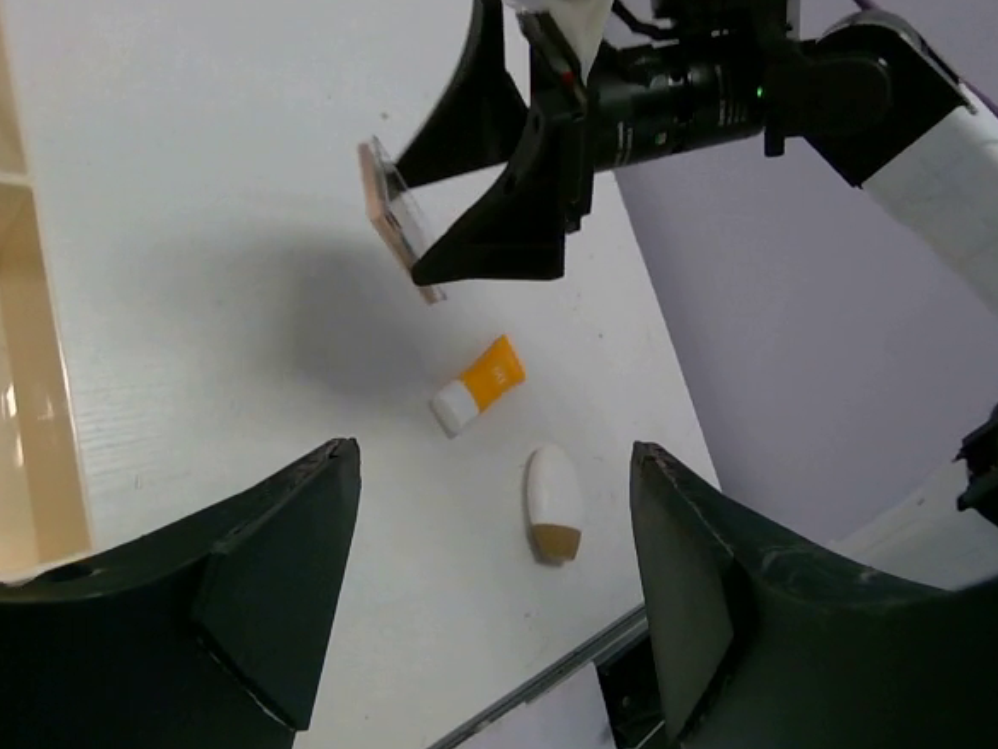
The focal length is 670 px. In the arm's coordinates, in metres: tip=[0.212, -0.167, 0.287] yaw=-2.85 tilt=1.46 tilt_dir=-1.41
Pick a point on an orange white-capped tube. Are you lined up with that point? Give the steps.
Orange white-capped tube: pixel (497, 371)
Where the gripper would land if lowered vertically: (79, 606)
Gap right in the picture ≈ 0.244 m
Gap up in the picture ≈ 0.221 m
Picture right, in the arm's axes = (cos(yaw), sin(yaw)) = (cos(-2.85), sin(-2.85)) = (-0.958, -0.287)
Picture up, in the arm's axes = (-sin(yaw), cos(yaw)) = (0.287, -0.958)
Move = gap right * picture right + gap up * picture up = 0.244 * (-0.958, -0.287) + 0.221 * (0.287, -0.958) = (-0.170, -0.282) m
New position = tip + move = (0.212, -0.167) + (-0.170, -0.282) = (0.042, -0.449) m
Distance to move = sqrt((-0.170)^2 + (-0.282)^2) = 0.329 m
Lined up (within 0.02 m)? 0.329 >= 0.02, so no
